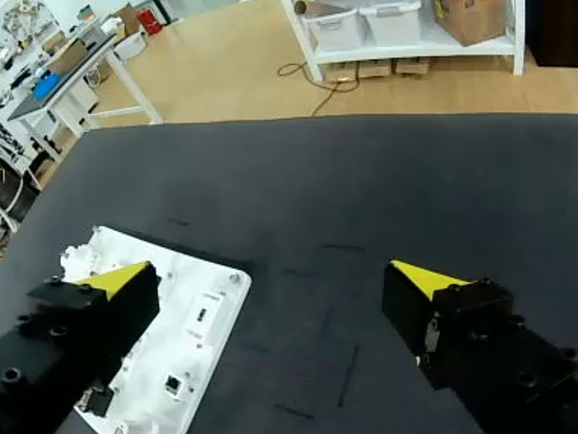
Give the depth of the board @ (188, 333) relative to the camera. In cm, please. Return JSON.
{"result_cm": 28.2}
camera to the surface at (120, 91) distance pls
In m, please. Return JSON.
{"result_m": 2.670}
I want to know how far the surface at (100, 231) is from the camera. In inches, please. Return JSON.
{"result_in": 17.6}
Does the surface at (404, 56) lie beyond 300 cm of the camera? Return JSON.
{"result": false}
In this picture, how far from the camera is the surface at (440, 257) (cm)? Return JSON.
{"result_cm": 25.6}
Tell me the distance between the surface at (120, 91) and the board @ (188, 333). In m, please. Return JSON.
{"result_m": 3.135}
